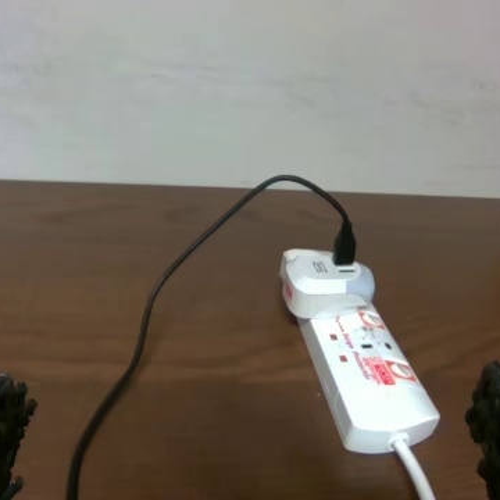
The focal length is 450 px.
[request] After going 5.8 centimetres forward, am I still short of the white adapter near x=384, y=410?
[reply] yes
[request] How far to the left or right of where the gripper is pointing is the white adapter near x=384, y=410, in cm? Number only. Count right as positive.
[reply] 9
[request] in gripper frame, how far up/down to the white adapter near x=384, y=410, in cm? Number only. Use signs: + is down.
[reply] 14
